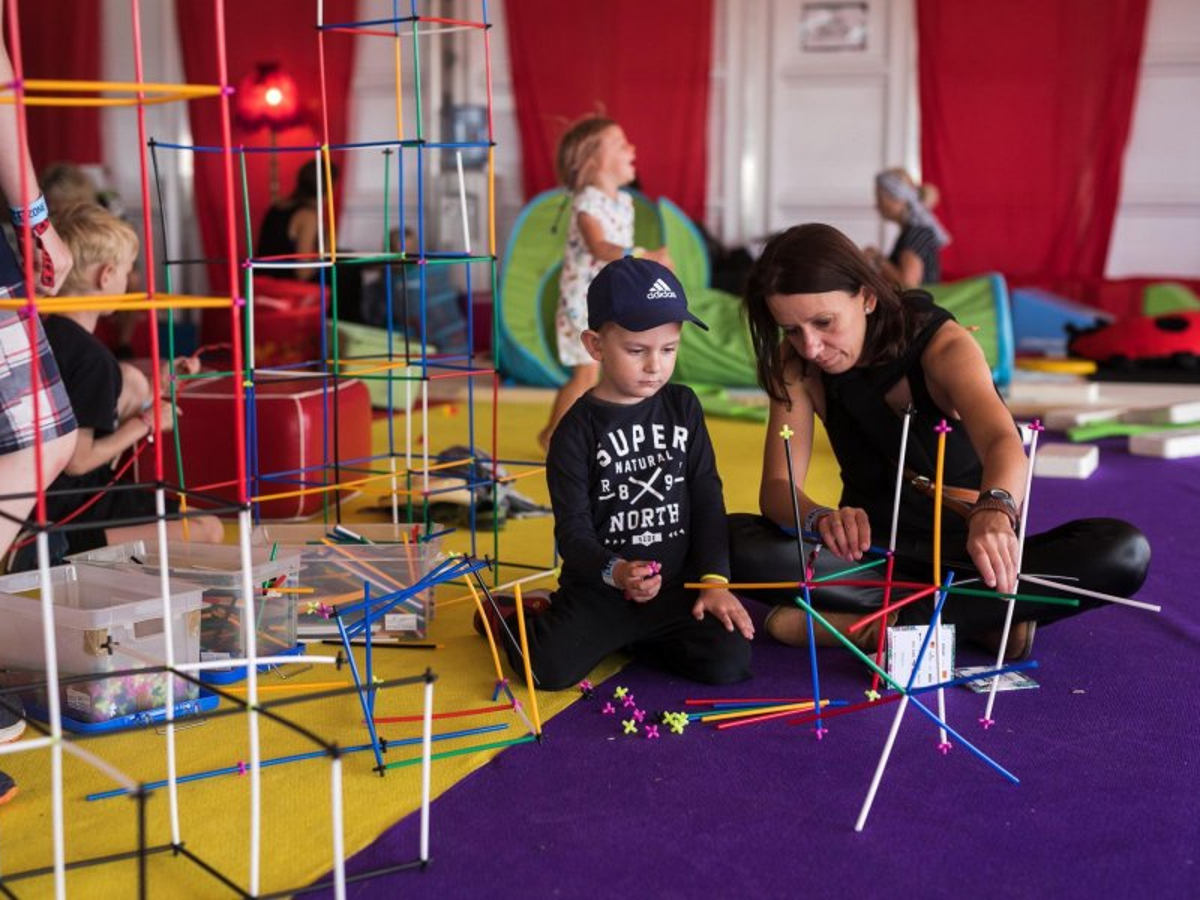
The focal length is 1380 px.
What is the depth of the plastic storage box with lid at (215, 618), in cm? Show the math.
Edges: (73, 560), (299, 568)
True size ≈ 37.2 cm
Size in pixels = sqrt((299 - 73)^2 + (568 - 560)^2) = 226 px
Depth = focal length * true size / size in pixels = 1380 * 37.2 / 226 = 227.2 cm
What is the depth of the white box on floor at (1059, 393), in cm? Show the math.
Edges: (1009, 392), (1100, 395)
True size ≈ 36.7 cm
Size in pixels = sqrt((1100 - 1009)^2 + (395 - 392)^2) = 91 px
Depth = focal length * true size / size in pixels = 1380 * 36.7 / 91 = 556.5 cm
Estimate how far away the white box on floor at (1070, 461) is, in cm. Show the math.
Edges: (1035, 460), (1098, 462)
True size ≈ 18.4 cm
Size in pixels = sqrt((1098 - 1035)^2 + (462 - 460)^2) = 63 px
Depth = focal length * true size / size in pixels = 1380 * 18.4 / 63 = 403.0 cm
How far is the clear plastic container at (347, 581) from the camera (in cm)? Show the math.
Edges: (251, 542), (440, 546)
True size ≈ 33.8 cm
Size in pixels = sqrt((440 - 251)^2 + (546 - 542)^2) = 189 px
Depth = focal length * true size / size in pixels = 1380 * 33.8 / 189 = 246.8 cm
